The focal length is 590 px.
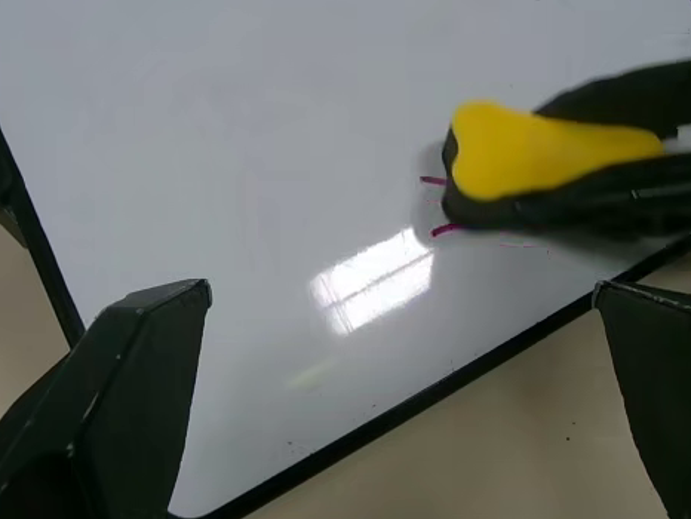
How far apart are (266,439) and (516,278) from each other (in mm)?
91

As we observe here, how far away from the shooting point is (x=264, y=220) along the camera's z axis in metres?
0.170

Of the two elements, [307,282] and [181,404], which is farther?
[307,282]

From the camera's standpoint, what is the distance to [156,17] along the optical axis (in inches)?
7.30

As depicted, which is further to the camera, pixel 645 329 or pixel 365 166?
pixel 365 166

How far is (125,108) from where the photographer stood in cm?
17.3

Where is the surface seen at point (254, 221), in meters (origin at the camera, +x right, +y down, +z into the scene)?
(-0.027, -0.011, 0.169)

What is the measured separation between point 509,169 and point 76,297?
4.89 inches

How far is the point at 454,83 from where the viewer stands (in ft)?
0.667

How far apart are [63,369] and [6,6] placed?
0.158 meters

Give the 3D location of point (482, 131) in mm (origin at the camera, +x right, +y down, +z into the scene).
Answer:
(41, -38, 172)

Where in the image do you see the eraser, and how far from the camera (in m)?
[534,150], 0.172 m

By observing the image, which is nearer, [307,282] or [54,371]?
[54,371]

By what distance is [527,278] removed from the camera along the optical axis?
0.184 meters

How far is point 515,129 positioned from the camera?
17.3cm

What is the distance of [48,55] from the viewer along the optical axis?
173 millimetres

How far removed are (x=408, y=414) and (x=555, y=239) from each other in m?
0.078

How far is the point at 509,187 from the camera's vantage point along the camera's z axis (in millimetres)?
166
